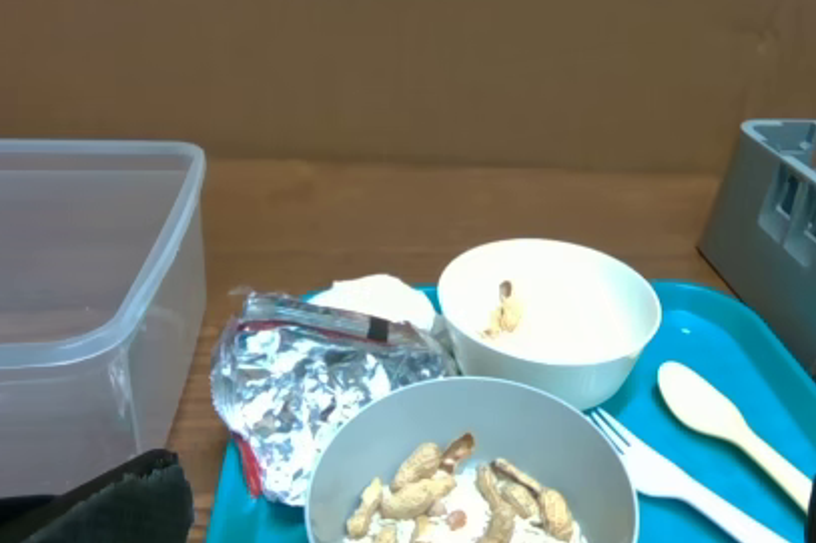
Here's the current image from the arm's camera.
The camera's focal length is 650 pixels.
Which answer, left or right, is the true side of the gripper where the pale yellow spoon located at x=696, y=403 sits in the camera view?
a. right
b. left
a. right
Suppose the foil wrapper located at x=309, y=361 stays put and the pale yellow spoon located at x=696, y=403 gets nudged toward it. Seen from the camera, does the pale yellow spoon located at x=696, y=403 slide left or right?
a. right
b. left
b. left
